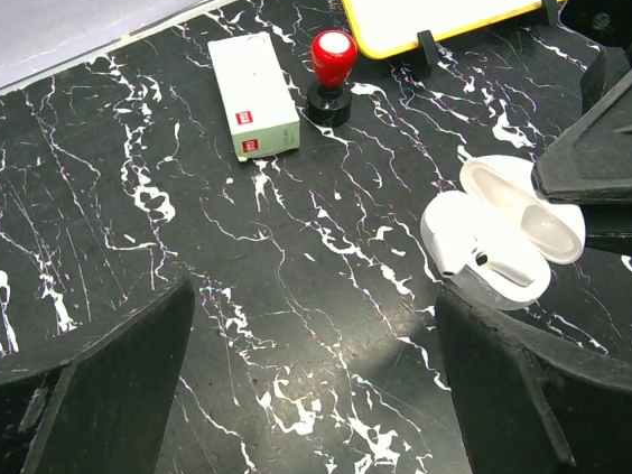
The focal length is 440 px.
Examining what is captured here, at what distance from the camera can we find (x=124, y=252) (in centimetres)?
33.6

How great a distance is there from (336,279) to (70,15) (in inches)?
14.08

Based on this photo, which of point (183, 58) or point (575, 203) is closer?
point (575, 203)

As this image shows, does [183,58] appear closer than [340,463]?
No

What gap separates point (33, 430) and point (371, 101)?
388mm

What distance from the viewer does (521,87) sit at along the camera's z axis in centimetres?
42.4

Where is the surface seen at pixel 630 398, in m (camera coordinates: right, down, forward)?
(0.040, 0.020, 0.055)

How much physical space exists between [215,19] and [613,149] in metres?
0.42

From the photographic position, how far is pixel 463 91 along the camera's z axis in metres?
0.42

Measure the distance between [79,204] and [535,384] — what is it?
1.185ft

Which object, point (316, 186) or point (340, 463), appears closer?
point (340, 463)

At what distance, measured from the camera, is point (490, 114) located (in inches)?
16.04

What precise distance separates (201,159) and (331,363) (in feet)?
0.66

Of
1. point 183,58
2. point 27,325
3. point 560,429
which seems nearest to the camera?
point 560,429

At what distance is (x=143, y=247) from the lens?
1.109 ft

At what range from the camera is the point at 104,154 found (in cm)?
37.5

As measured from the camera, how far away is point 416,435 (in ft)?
0.94

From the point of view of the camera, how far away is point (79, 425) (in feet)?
0.26

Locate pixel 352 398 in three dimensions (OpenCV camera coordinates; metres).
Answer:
(0.025, 0.109, 0.295)

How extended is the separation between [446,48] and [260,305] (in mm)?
320

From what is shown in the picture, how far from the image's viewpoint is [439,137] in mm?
394

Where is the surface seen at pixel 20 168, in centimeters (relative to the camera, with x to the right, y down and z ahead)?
(-24.8, -5.7, 36.5)

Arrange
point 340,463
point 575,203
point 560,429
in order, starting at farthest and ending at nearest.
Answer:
1. point 340,463
2. point 575,203
3. point 560,429
